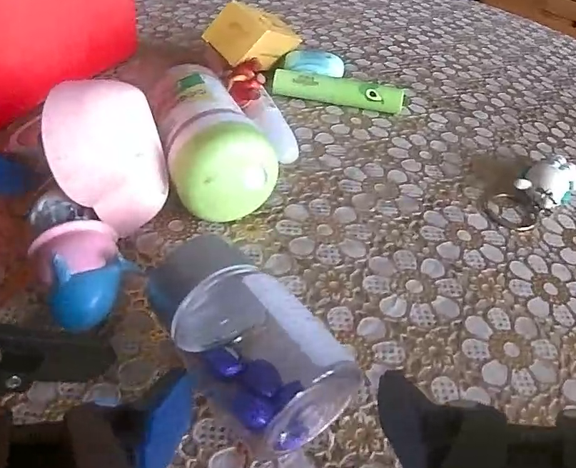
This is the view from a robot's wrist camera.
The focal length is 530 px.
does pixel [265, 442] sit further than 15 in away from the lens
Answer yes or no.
no
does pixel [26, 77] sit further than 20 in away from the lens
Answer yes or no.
no
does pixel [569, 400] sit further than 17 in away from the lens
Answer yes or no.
no
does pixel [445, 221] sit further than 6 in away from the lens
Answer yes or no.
yes
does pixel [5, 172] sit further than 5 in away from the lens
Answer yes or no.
yes
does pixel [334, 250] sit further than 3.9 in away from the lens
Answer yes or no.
yes
